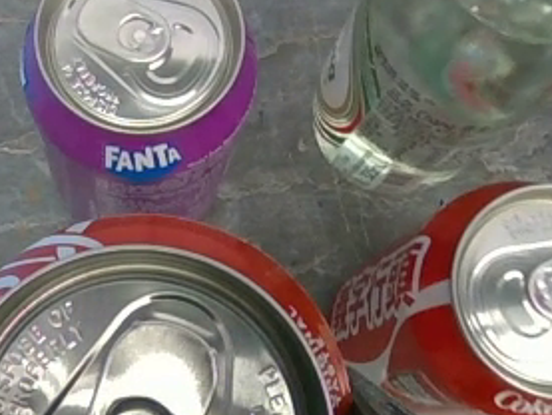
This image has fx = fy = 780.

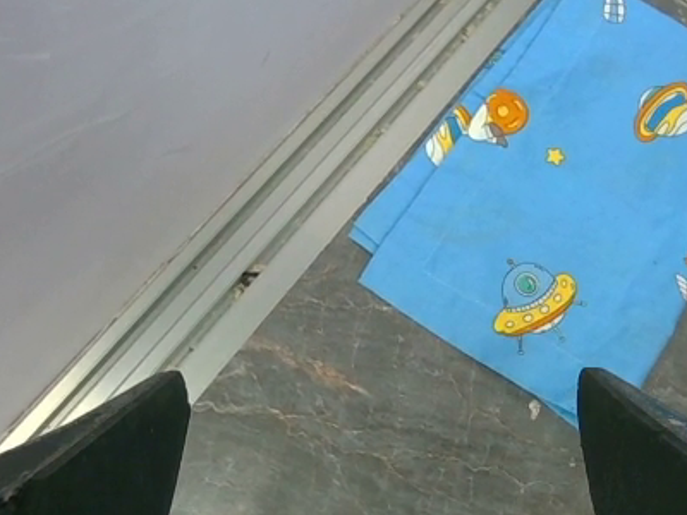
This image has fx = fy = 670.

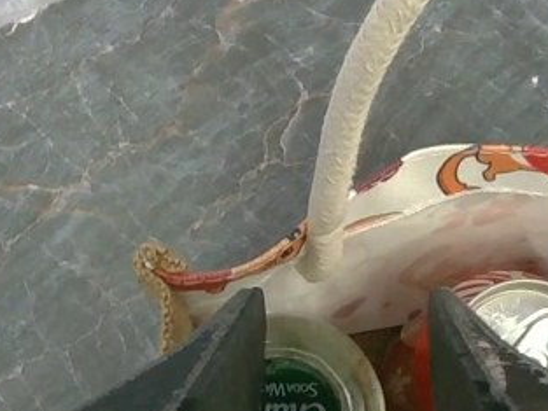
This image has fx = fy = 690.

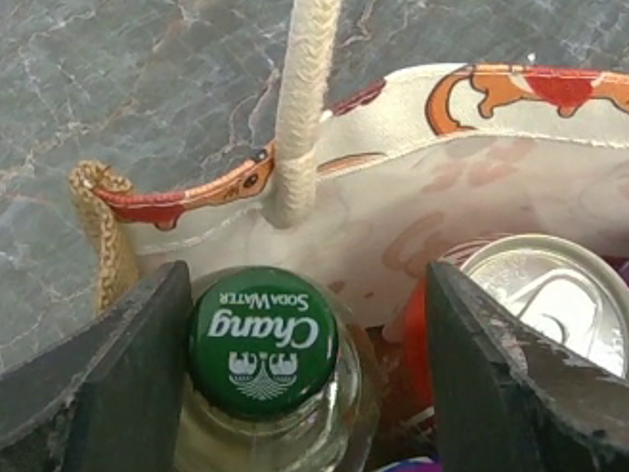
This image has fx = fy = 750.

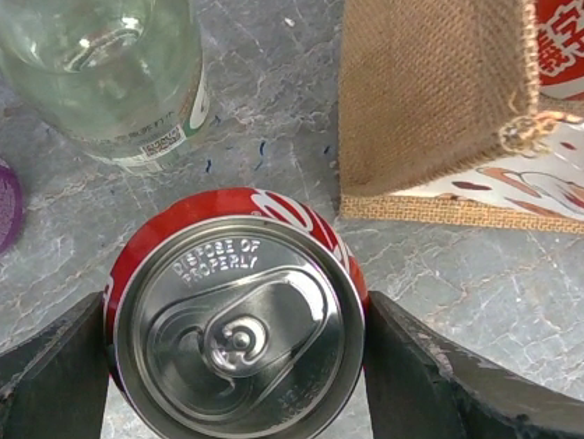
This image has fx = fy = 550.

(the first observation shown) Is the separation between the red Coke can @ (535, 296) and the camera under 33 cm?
Yes
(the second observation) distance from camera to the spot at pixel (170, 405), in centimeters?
13.8
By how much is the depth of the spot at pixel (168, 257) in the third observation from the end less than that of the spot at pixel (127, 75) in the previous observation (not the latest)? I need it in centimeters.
16.0
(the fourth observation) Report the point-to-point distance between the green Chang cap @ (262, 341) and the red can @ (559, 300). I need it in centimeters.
9.4
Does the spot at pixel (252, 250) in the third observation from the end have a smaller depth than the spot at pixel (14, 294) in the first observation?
No
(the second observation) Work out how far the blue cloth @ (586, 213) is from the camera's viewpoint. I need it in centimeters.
39.5
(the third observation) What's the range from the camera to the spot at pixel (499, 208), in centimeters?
21.5
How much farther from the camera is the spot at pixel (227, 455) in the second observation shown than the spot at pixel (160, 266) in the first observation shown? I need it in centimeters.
23.2
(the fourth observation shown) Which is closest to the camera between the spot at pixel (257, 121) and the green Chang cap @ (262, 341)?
green Chang cap @ (262, 341)
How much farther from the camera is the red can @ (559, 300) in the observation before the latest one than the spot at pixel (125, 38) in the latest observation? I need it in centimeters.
5.3
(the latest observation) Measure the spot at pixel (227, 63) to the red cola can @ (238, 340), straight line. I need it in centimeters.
18.6
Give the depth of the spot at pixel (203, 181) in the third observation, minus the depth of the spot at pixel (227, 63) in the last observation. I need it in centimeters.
6.6
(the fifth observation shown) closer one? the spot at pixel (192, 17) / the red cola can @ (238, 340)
red cola can @ (238, 340)
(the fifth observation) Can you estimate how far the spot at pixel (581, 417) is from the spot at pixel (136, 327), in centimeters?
8.2
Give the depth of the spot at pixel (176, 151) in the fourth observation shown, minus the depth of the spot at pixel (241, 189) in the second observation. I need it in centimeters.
-8.8
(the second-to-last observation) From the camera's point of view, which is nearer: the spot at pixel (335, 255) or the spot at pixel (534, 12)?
spot at pixel (335, 255)
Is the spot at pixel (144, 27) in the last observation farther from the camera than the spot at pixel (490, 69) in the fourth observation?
No
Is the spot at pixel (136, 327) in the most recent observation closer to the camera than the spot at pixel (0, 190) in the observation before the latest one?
Yes
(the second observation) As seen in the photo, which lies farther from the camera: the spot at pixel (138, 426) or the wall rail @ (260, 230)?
wall rail @ (260, 230)
